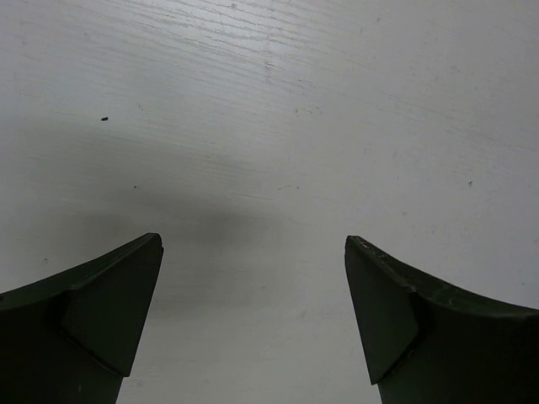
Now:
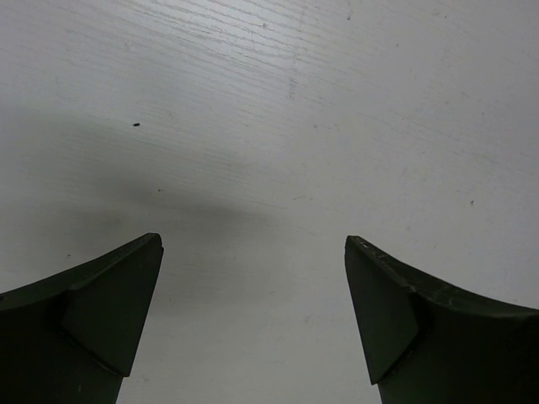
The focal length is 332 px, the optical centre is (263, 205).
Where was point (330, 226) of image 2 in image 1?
[320, 216]
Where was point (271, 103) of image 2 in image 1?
[247, 88]
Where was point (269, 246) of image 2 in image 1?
[256, 239]
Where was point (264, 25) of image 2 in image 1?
[233, 6]
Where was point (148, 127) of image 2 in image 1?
[117, 121]
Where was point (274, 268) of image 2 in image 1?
[263, 262]
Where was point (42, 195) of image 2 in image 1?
[11, 198]
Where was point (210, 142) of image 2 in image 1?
[184, 133]
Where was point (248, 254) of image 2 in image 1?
[234, 249]
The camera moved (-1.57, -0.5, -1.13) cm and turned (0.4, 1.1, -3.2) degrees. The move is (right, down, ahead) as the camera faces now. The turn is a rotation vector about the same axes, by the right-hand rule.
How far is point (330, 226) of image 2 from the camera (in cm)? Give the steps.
Same point in image 1: (320, 216)
Lens distortion: small
Corrected for the turn = (320, 216) rotated by (-0.4, -1.1, 3.2) degrees = (313, 221)
Disparity in x = 313 - 330 = -17 px
Pixels from centre = 313 - 263 = 50 px
Depth = (focal length × move right - pixels from centre × move ahead) / disparity = (332 × (-1.57) - 50 × (-1.13)) / (-17) = (-521.24 - (-56.5)) / (-17) = -464.74 / (-17) = 27.3 cm
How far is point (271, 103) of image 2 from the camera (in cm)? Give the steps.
Same point in image 1: (247, 88)
Lens distortion: small
Corrected for the turn = (247, 88) rotated by (-0.4, -1.1, 3.2) degrees = (247, 90)
Disparity in x = 247 - 271 = -24 px
Pixels from centre = 247 - 263 = -16 px
Depth = (focal length × move right - pixels from centre × move ahead) / disparity = (332 × (-1.57) - (-16) × (-1.13)) / (-24) = (-521.24 - 18.08) / (-24) = -539.32 / (-24) = 22.5 cm
